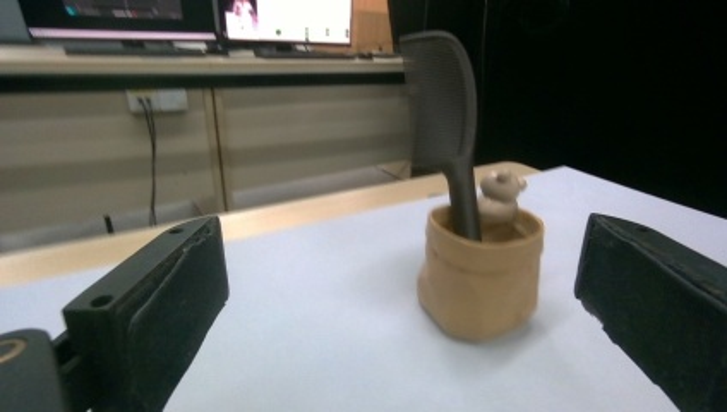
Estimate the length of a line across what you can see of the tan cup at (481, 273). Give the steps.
Actual size ≈ 7.6 cm
Edge pixels: (423, 267), (537, 279)
Size in the image = √((537 - 423)² + (279 - 267)²) = 115 px
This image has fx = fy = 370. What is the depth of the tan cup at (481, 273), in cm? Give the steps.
Distance = focal length · actual size / size in the image = 370 · 7.6 / 115 = 24.5 cm
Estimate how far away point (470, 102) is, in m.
0.26
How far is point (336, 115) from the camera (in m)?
1.61
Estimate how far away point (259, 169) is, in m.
1.53
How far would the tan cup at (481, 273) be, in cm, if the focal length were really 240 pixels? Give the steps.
Distance = focal length · actual size / size in the image = 240 · 7.6 / 115 = 15.9 cm
